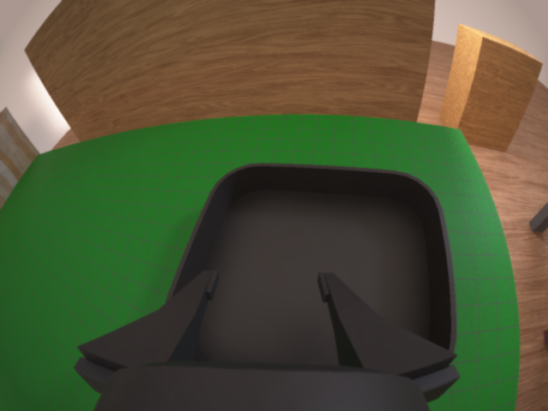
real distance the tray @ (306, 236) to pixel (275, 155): 13.3 cm
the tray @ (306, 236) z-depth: 22.4 cm
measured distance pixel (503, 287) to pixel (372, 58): 52.8 cm
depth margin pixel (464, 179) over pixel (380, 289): 5.2 cm
